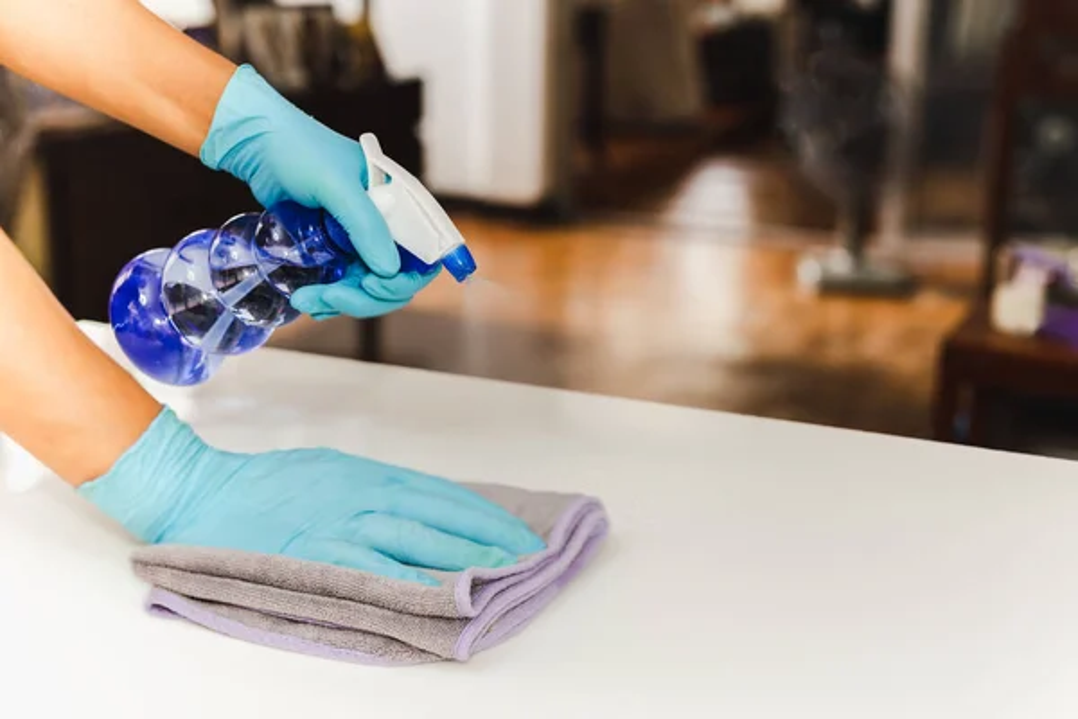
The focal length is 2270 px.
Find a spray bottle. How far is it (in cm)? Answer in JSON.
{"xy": [265, 275], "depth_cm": 108.9}
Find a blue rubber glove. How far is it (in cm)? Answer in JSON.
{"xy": [302, 505], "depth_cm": 106.1}
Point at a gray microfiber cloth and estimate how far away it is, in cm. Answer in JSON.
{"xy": [374, 597], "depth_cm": 99.1}
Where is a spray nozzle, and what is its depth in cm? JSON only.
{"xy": [414, 214], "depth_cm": 103.3}
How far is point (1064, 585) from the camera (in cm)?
104.9
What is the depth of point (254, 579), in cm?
101.7
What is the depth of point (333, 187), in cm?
105.3
